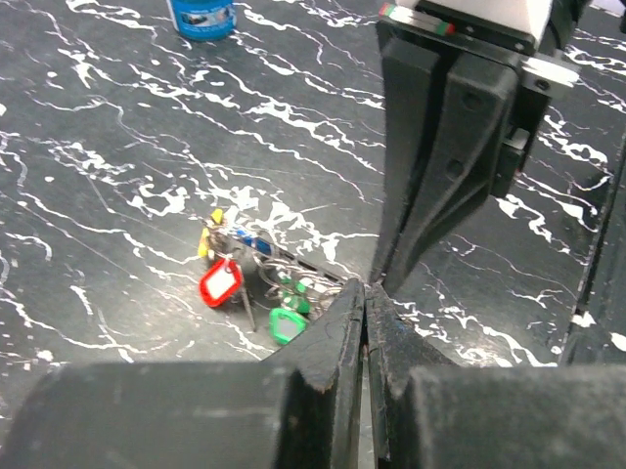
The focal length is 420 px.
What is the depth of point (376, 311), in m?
0.11
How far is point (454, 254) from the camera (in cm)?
34.2
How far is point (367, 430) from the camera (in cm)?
26.9
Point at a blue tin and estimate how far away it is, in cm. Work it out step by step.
Position in the image: (212, 23)
Edges: (173, 20), (236, 20)
Apparent size = 236 - 173 = 63 px
Physical size ≈ 6.1 cm
Depth = focal length · physical size / apparent size = 420 · 6.1 / 63 = 40.7 cm
